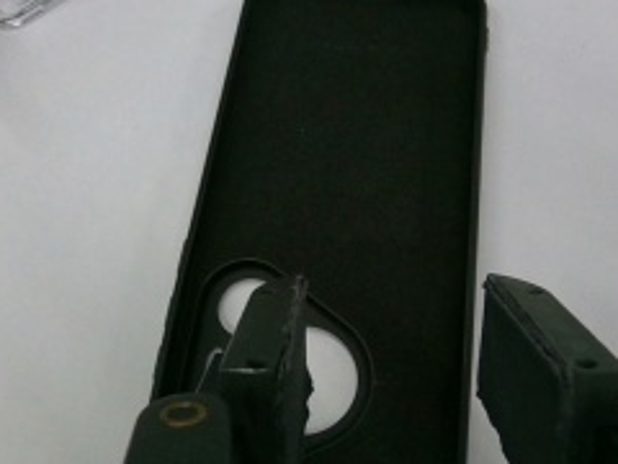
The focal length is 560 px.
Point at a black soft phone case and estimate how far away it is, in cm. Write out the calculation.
Pixel: (338, 202)
Opposite edges: (189, 240), (472, 257)
Size in pixels = √((472 - 189)² + (257 - 240)²) = 284 px
Physical size ≈ 8.2 cm
Depth = focal length · physical size / size in pixels = 560 · 8.2 / 284 = 16.2 cm
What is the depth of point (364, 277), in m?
0.159
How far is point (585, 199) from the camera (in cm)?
16.6
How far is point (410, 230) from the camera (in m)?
0.163
